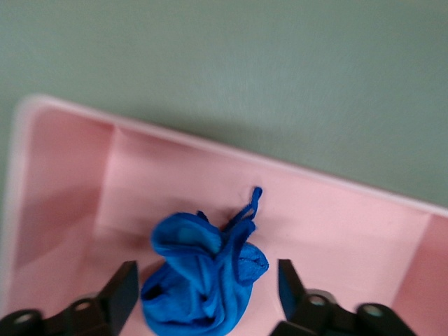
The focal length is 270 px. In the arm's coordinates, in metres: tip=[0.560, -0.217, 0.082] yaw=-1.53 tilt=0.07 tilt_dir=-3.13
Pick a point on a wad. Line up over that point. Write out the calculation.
Wad: pixel (204, 271)
Going straight down, the gripper lands at: (210, 241)
Offset right in the picture: about -0.005 m
Offset up in the picture: about -0.023 m
Picture right, in the arm's axes = (cos(yaw), sin(yaw)) = (cos(-1.53), sin(-1.53)) = (0.041, -0.999)
Picture up, in the arm's axes = (-sin(yaw), cos(yaw)) = (0.999, 0.041)
Move = offset right * picture right + offset up * picture up = -0.005 * (0.041, -0.999) + (-0.023) * (0.999, 0.041) = (-0.023, 0.004) m
Target = tip + move = (0.560, -0.217) + (-0.023, 0.004) = (0.537, -0.213) m
Length of the move = sqrt((-0.023)^2 + 0.004^2) = 0.023 m
Lined up already (within 0.02 m)? 0.023 >= 0.02, so no
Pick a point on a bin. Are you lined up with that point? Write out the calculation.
Bin: pixel (337, 210)
Going straight down, the gripper lands at: (210, 241)
Offset right in the picture: about 0.113 m
Offset up in the picture: about 0.004 m
Picture right, in the arm's axes = (cos(yaw), sin(yaw)) = (cos(-1.53), sin(-1.53)) = (0.041, -0.999)
Picture up, in the arm's axes = (-sin(yaw), cos(yaw)) = (0.999, 0.041)
Move = offset right * picture right + offset up * picture up = 0.113 * (0.041, -0.999) + 0.004 * (0.999, 0.041) = (0.009, -0.113) m
Target = tip + move = (0.560, -0.217) + (0.009, -0.113) = (0.569, -0.330) m
Length of the move = sqrt(0.009^2 + (-0.113)^2) = 0.113 m
Lined up (within 0.02 m)? 0.113 >= 0.02, so no
